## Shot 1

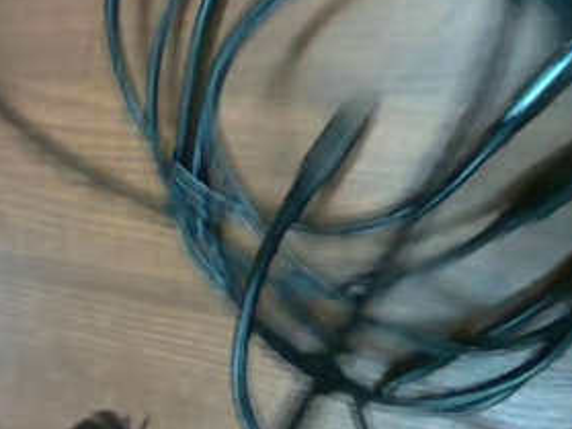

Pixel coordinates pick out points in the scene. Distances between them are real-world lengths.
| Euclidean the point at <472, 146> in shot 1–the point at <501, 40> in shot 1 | 0.032 meters. |
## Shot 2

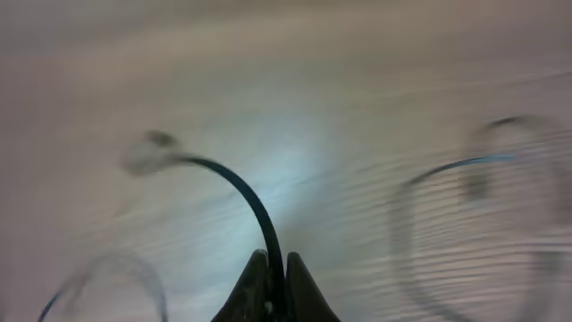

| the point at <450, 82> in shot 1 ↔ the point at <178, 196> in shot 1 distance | 0.107 meters. |
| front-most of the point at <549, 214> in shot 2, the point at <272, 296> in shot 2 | The point at <272, 296> in shot 2. |
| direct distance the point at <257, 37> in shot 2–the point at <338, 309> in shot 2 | 0.390 meters. |
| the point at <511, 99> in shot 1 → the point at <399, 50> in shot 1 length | 0.037 meters. |
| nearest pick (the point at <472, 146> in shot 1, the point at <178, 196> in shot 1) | The point at <472, 146> in shot 1. |
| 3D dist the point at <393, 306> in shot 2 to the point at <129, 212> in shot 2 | 0.352 meters. |
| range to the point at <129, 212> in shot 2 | 0.371 meters. |
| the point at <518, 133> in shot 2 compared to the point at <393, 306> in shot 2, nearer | The point at <393, 306> in shot 2. |
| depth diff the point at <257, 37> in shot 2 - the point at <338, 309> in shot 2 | 0.082 meters. |
